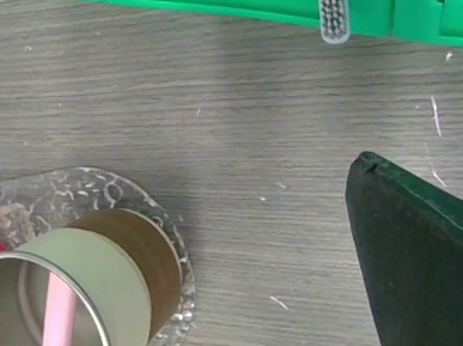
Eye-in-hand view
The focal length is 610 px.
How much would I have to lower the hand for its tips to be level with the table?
The tips are 13.7 cm up.
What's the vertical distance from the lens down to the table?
It's 26.9 cm up.
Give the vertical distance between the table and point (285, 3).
Its height is 3.8 cm.
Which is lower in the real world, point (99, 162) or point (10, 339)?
Point (99, 162) is lower.
